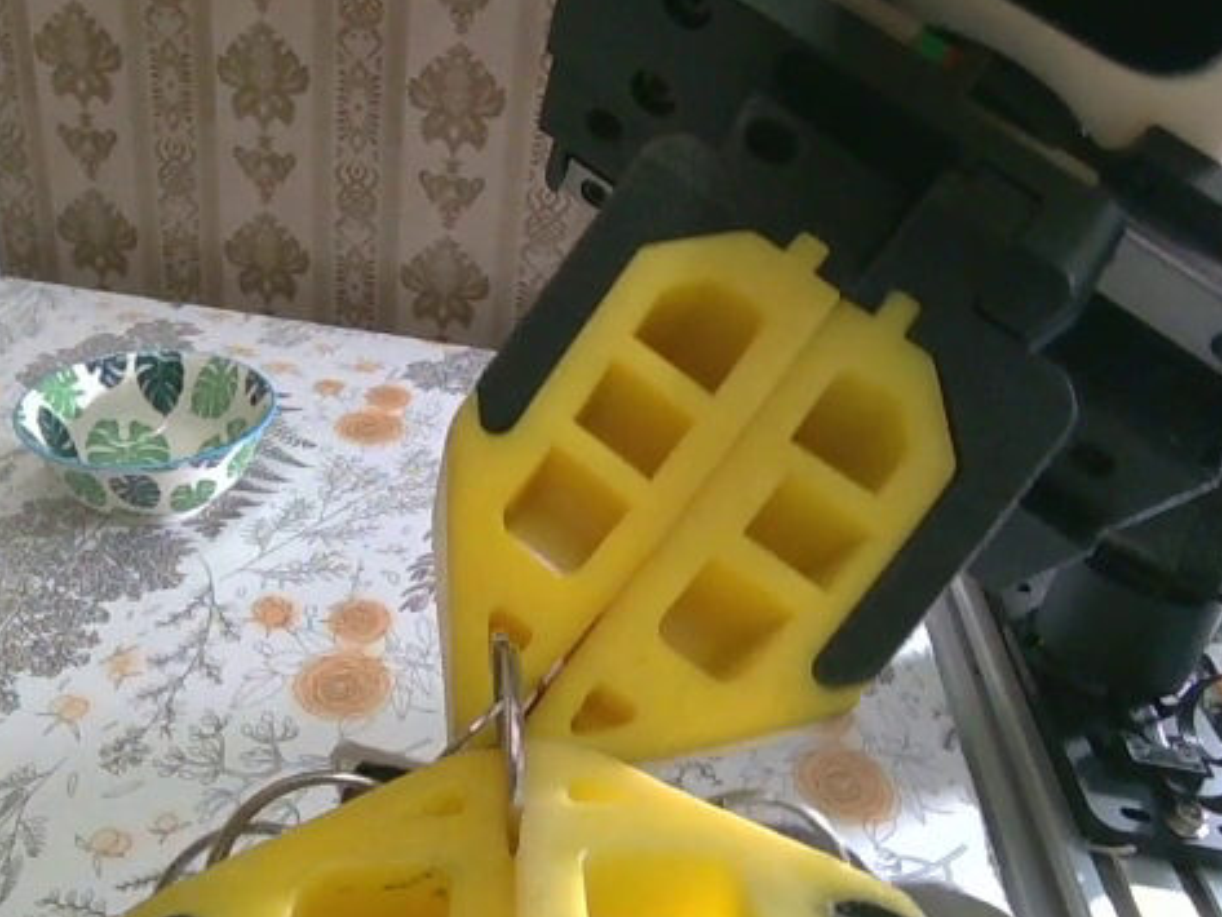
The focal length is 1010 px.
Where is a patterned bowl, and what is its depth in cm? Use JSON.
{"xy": [153, 432], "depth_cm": 54.1}
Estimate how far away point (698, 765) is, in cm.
39.1
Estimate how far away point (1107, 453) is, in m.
0.129
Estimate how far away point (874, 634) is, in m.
0.102
